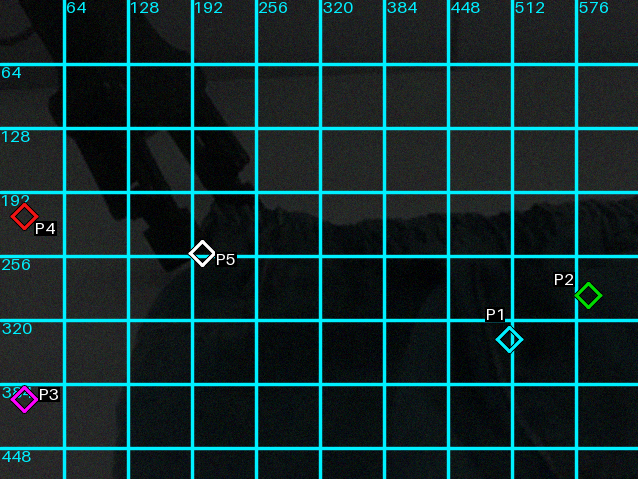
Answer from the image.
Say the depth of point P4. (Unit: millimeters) 651 mm
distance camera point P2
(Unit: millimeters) 499 mm
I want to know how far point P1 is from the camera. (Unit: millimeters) 499 mm
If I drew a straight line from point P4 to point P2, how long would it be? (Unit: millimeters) 279 mm
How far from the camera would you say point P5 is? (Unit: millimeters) 541 mm
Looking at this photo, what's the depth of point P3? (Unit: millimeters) 483 mm
